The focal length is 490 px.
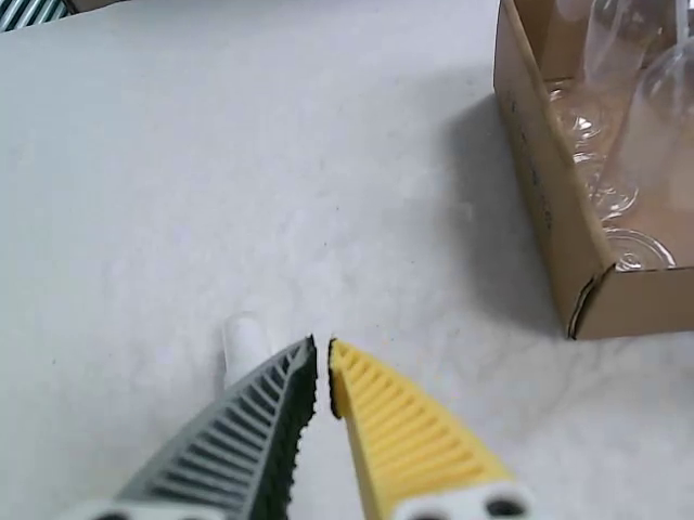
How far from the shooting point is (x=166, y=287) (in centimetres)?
22.0

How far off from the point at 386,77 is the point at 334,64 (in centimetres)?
3.6

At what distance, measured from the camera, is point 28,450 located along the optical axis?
0.186 meters

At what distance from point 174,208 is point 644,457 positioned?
222mm

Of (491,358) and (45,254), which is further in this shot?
(45,254)

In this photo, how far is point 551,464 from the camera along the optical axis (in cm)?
15.7

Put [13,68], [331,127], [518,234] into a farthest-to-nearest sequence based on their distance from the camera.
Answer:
[13,68] → [331,127] → [518,234]

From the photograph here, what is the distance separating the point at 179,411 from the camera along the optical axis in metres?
0.186

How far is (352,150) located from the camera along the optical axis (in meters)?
0.253

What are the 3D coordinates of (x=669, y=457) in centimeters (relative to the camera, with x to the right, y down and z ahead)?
(10.1, 6.2, 15.3)

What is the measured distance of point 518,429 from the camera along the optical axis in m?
0.164

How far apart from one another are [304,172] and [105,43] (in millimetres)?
211

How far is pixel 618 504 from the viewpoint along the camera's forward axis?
14.8cm

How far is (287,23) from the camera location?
0.331 meters

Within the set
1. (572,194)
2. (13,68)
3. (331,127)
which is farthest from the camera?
(13,68)

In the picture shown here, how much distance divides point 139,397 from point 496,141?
7.77 inches

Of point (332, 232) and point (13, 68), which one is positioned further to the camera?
point (13, 68)

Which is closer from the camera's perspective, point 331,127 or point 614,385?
point 614,385

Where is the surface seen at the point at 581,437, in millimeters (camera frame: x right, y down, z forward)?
(76, 58, 160)

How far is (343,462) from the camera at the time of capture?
16.7 centimetres

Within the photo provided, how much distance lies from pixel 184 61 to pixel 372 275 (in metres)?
0.214

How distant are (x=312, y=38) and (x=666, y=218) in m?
0.230

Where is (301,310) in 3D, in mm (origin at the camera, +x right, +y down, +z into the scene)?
(-19, 21, 203)
